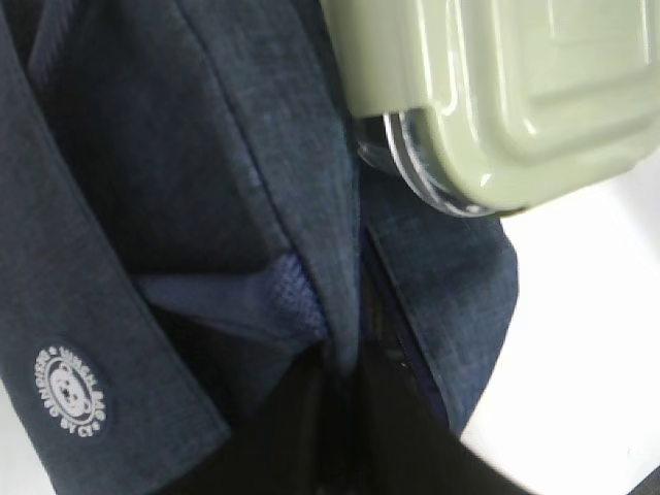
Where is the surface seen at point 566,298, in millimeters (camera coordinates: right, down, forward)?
(185, 53, 399)

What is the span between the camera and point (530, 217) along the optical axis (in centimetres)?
41.0

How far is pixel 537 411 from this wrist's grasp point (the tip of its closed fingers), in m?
0.301

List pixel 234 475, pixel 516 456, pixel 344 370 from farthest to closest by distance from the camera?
pixel 516 456 > pixel 344 370 > pixel 234 475

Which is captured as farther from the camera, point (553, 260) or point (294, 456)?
point (553, 260)

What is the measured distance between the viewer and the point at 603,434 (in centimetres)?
37.6

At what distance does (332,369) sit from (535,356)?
1.066ft

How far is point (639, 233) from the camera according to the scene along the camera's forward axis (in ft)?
1.446

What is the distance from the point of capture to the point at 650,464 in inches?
14.96

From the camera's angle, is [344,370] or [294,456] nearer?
[294,456]

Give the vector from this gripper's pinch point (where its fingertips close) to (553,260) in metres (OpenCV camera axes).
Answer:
(0.175, -0.008, 0.285)

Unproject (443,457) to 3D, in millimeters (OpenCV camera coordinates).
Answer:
(16, 31, 70)

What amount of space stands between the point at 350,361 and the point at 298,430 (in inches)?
0.88

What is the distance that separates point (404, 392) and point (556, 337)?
33.8cm

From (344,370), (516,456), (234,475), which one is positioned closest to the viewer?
(234,475)

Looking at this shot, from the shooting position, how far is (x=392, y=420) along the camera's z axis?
81 mm

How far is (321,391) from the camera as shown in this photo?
9.1 cm

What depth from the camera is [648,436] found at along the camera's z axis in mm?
386

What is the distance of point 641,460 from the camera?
1.243 feet

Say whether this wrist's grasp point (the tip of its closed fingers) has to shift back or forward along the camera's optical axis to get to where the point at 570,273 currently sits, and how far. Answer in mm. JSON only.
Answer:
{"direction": "forward", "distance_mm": 286}

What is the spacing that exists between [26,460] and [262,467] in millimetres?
260

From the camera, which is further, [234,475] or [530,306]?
[530,306]

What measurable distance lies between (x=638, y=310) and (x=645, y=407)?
2.97 inches

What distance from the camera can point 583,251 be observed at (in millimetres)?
417

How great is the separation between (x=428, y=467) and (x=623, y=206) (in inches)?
17.67

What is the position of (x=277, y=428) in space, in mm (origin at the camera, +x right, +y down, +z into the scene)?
(-8, 30, 77)
